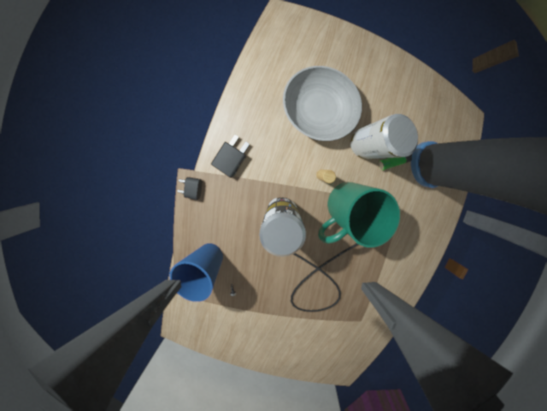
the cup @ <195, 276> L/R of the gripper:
Left
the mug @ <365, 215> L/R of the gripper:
Right
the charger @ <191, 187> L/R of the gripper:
Left
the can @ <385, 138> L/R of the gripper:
Right
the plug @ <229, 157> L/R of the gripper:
Left
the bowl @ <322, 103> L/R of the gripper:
Right
